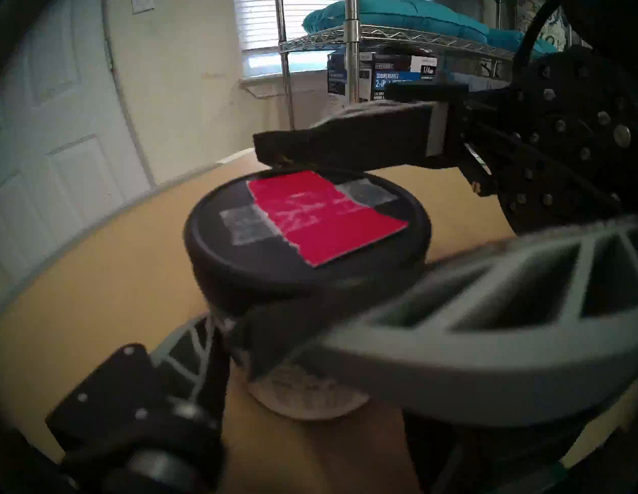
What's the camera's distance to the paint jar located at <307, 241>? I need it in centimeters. 5.9 centimeters, roughly.
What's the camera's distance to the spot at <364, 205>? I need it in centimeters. 7.4 centimeters, roughly.
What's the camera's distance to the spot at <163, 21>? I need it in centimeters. 57.1 centimeters, roughly.
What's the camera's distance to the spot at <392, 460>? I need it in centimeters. 8.2 centimeters, roughly.
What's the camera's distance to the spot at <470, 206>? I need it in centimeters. 23.1 centimeters, roughly.
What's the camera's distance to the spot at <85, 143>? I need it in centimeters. 68.1 centimeters, roughly.
